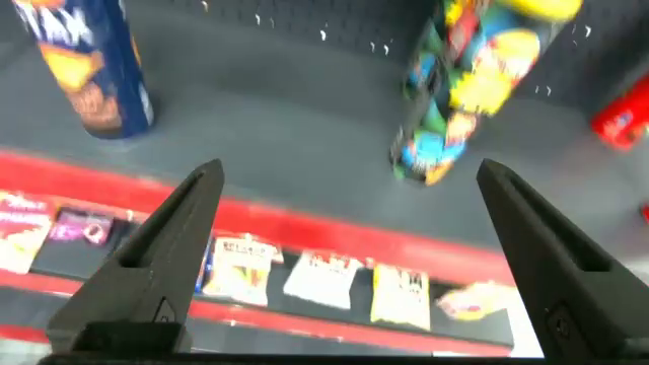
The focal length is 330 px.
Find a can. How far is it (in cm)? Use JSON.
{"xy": [77, 28], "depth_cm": 22.7}
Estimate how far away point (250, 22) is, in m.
0.475
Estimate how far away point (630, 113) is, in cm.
46.8
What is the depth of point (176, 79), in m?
0.393
